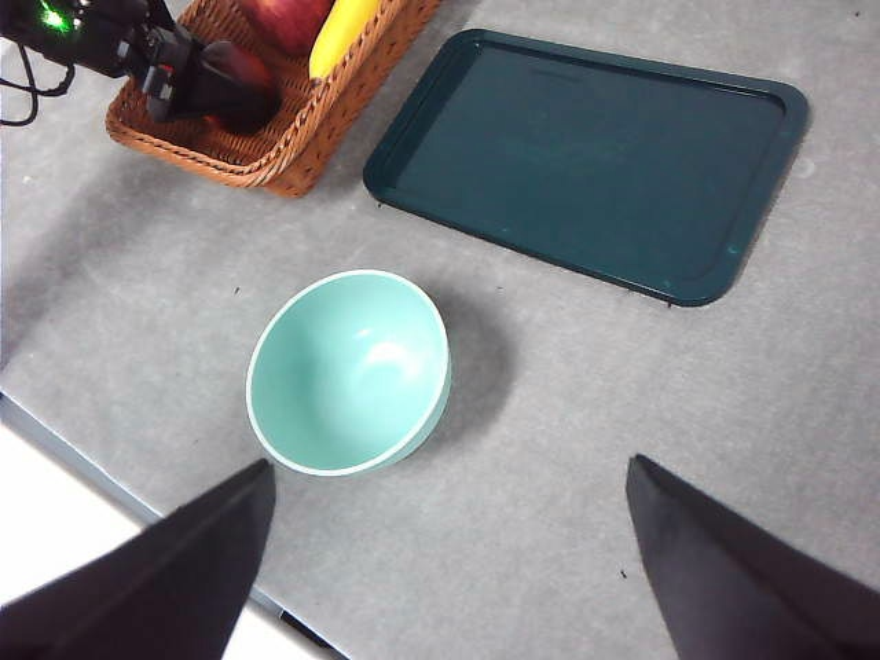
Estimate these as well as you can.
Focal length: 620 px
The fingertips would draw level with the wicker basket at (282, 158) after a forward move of 0.323 meters.
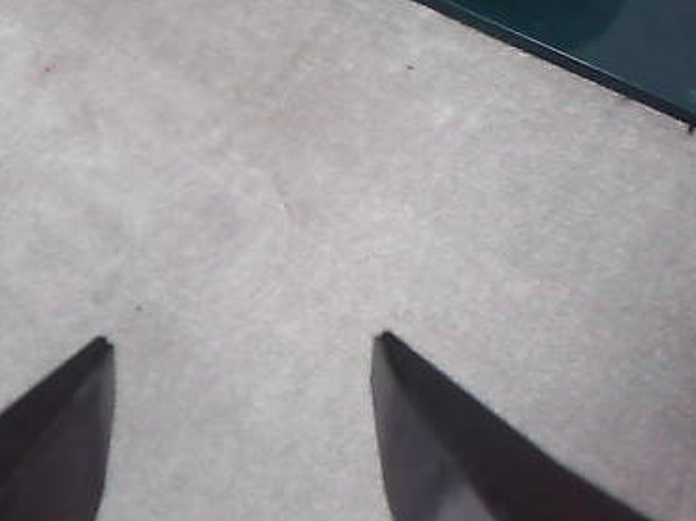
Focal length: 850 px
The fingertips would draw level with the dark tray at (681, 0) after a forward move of 0.217 meters.
